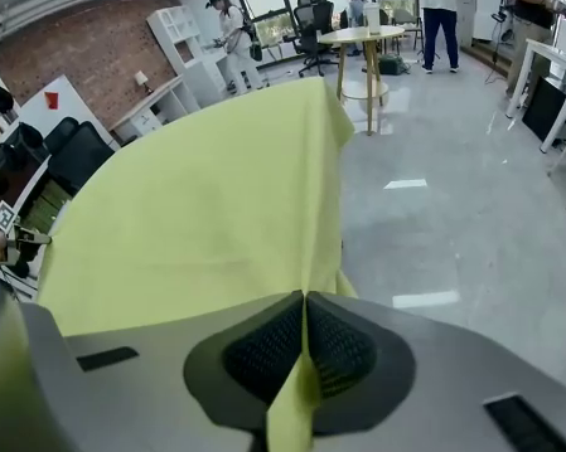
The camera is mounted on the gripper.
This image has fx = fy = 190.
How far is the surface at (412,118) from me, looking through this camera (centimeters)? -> 141.5
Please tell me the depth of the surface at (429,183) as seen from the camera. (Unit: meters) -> 1.077
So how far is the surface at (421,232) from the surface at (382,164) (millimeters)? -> 612
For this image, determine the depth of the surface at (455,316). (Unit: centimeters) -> 70.0
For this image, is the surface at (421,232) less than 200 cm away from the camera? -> Yes.
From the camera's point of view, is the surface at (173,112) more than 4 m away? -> No.
